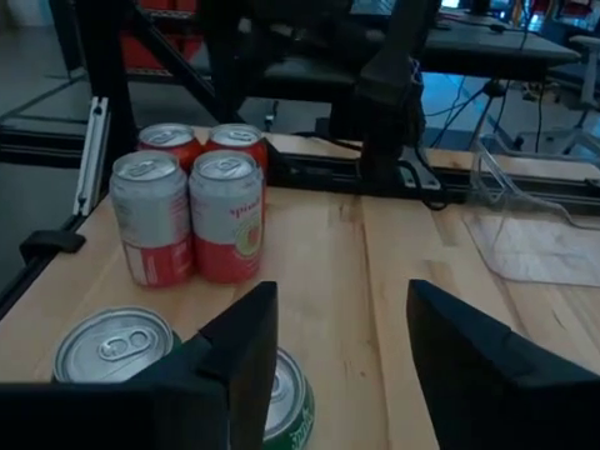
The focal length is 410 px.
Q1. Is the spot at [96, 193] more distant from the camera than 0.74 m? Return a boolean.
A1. False

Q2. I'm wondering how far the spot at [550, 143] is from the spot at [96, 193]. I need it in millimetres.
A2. 3261 mm.

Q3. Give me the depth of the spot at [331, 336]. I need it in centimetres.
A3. 37.0 cm.

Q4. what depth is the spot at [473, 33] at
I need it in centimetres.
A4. 89.7 cm.

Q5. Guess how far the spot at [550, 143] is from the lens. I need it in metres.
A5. 2.962 m.

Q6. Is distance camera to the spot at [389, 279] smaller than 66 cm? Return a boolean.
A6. True

